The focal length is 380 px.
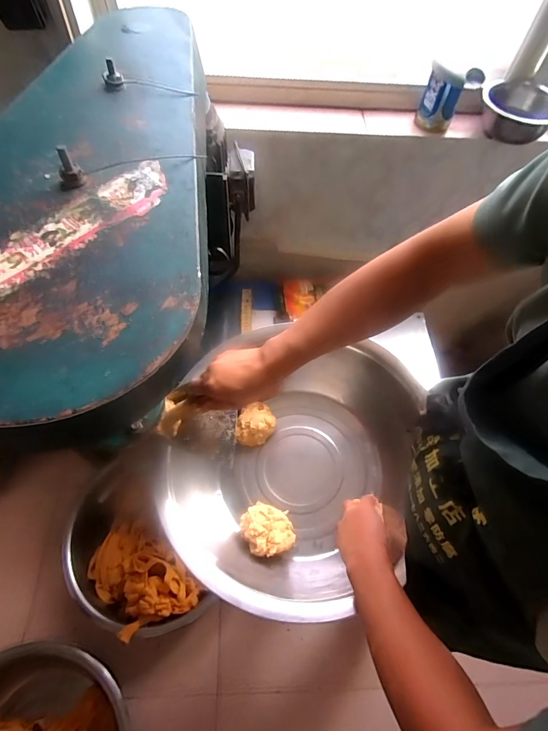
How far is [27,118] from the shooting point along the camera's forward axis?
45.3 centimetres

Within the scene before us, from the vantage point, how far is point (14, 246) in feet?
1.19

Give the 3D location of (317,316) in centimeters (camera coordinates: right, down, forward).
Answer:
(5.5, -6.0, 47.8)

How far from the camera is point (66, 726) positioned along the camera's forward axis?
3.265 feet

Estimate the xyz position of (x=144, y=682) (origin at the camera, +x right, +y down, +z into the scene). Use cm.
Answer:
(-36.8, 90.3, 104.2)

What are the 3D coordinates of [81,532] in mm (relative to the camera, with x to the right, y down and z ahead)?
(-640, 562, 1235)

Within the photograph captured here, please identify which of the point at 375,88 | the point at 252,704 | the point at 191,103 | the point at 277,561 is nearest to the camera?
the point at 191,103

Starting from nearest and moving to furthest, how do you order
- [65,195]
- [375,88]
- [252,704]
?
[65,195] → [375,88] → [252,704]

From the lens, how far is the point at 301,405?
0.77 m

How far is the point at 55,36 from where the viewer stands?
72.6 cm

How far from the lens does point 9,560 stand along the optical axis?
1.48 metres

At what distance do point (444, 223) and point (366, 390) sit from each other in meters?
0.34

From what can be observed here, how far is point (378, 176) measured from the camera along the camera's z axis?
98.0cm

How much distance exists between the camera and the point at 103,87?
0.50 meters

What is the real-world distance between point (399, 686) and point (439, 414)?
0.28m

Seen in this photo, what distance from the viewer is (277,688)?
1081 millimetres

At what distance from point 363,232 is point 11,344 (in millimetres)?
993

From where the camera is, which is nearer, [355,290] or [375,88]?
[355,290]

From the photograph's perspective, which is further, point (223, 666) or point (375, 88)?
point (223, 666)

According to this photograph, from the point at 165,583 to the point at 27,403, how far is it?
97.8 cm

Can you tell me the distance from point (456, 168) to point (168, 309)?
94.7 centimetres

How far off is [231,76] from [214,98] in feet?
0.23
